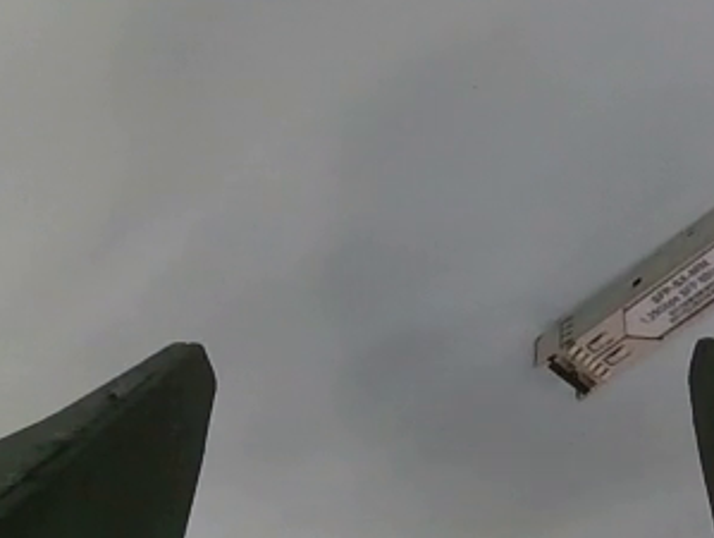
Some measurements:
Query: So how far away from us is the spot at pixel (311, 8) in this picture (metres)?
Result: 0.166m.
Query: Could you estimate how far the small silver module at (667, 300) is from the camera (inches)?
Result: 7.1in.
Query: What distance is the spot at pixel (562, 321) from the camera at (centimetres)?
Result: 19.6cm.
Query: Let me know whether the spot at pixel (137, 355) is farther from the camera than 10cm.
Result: Yes.
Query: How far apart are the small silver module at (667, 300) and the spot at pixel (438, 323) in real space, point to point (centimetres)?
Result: 5.0cm.
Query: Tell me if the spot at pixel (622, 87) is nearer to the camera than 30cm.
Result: Yes.
